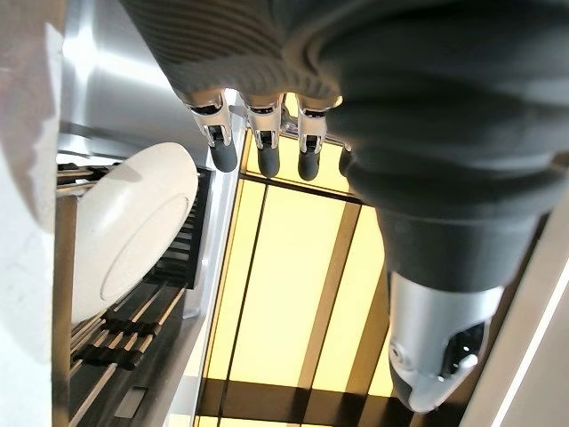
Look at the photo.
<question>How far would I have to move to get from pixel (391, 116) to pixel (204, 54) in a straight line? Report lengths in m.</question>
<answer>0.059 m.</answer>
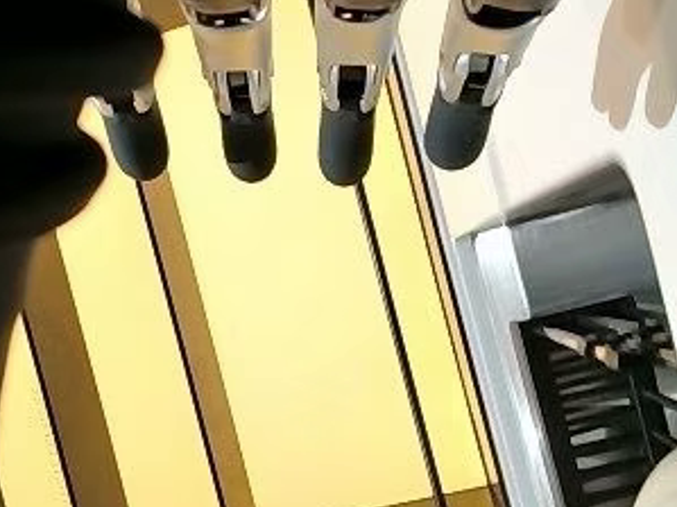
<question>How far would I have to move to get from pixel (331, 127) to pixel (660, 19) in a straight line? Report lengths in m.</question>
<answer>0.080 m.</answer>
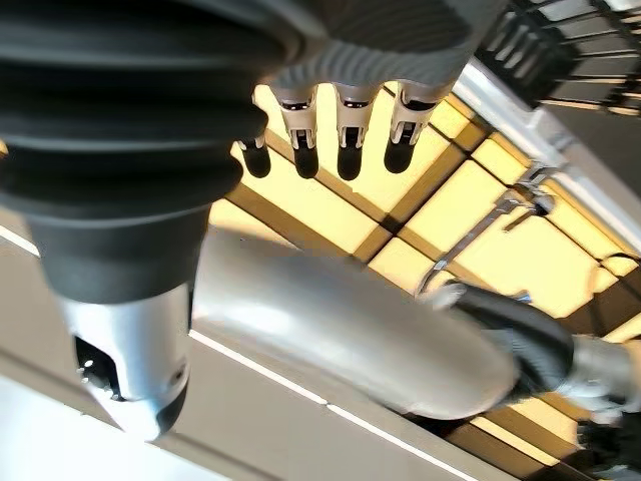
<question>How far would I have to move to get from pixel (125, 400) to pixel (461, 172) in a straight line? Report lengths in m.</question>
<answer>0.747 m.</answer>
